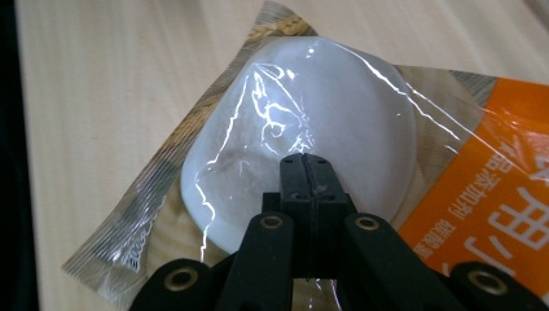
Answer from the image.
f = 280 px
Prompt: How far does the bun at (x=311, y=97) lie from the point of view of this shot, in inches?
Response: Estimated at 4.6 in.

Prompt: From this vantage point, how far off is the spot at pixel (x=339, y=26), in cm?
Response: 15.0 cm or so.

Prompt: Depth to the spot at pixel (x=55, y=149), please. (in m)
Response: Roughly 0.143 m from the viewpoint.

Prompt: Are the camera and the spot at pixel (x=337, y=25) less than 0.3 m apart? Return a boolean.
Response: True

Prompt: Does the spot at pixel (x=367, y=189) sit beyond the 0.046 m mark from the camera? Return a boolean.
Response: True

